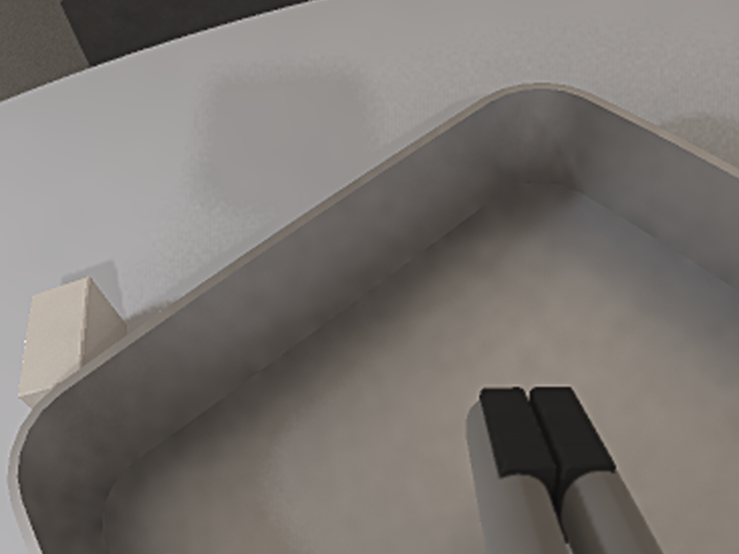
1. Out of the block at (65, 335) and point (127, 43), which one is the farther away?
point (127, 43)
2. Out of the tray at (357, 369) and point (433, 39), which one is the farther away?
point (433, 39)
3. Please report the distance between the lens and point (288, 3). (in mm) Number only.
1664
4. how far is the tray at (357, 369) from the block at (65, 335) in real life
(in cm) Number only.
9.7
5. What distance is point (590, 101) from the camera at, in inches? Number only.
7.5
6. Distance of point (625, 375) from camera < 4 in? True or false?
false
